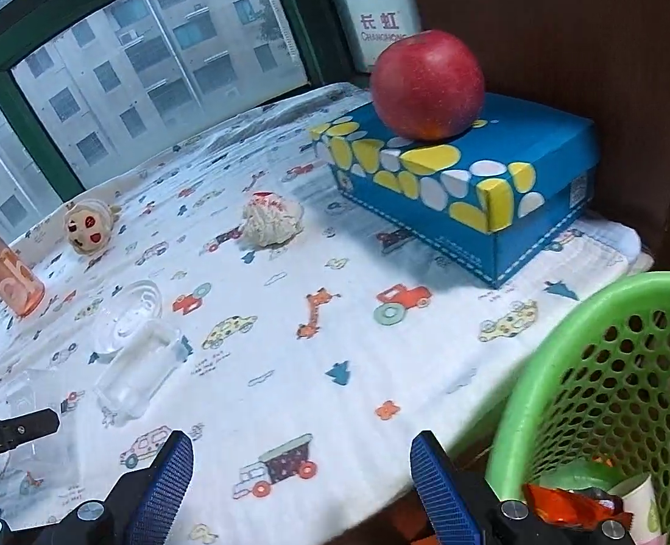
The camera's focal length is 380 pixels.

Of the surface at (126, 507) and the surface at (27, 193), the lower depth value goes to the surface at (126, 507).
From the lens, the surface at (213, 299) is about 34.5cm away.
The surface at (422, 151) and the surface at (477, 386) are 16.4cm apart.
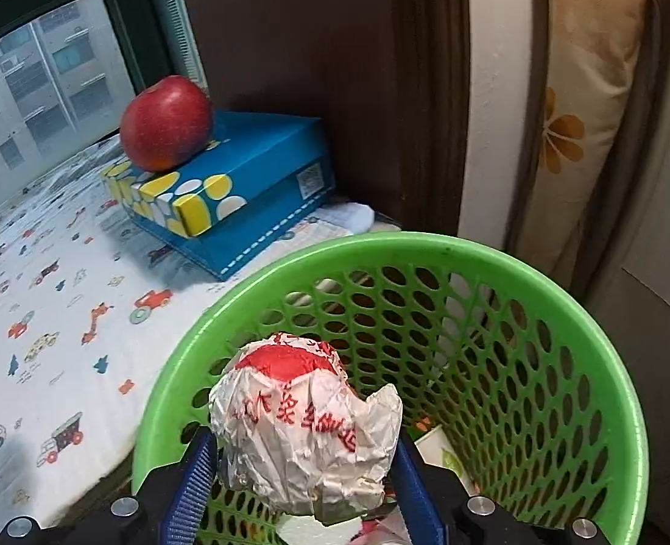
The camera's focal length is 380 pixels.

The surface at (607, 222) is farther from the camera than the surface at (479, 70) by 23.9cm.
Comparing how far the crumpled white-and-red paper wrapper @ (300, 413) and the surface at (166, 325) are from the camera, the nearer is the crumpled white-and-red paper wrapper @ (300, 413).
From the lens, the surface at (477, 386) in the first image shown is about 19.9cm away.
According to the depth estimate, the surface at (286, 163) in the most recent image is 31.2cm from the camera.
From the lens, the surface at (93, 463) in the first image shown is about 23.4cm away.
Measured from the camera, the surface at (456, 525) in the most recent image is 6.5cm away.
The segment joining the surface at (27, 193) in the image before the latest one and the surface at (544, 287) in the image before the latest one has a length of 90.4cm.
